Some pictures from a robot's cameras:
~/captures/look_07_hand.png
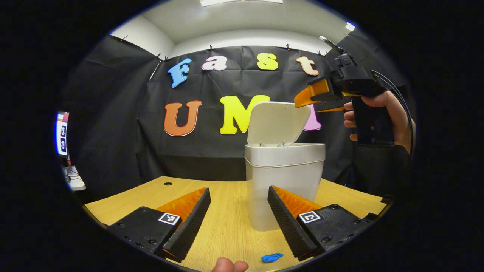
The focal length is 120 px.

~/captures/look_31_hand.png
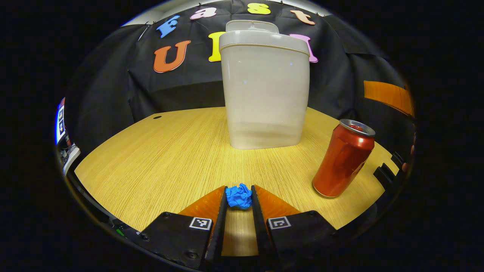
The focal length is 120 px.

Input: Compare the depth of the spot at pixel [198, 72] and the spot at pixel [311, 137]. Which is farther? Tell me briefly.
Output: The spot at pixel [198, 72], by depth.
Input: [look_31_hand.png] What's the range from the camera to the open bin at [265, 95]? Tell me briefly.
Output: I'd estimate 0.218 meters.
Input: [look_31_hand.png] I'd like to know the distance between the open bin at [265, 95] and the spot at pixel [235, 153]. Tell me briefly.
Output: Straight line: 0.156 meters.
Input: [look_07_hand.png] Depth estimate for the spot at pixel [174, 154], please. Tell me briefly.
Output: The camera is 0.715 meters from the spot at pixel [174, 154].
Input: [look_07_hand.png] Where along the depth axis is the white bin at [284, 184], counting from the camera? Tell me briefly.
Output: I'd say 0.231 meters.
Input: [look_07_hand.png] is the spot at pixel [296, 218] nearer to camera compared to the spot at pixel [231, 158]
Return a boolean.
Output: true
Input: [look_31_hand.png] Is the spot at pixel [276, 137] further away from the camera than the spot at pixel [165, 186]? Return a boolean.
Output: true
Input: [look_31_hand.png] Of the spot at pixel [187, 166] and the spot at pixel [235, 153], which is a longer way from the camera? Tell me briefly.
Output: The spot at pixel [235, 153] sits farther back.
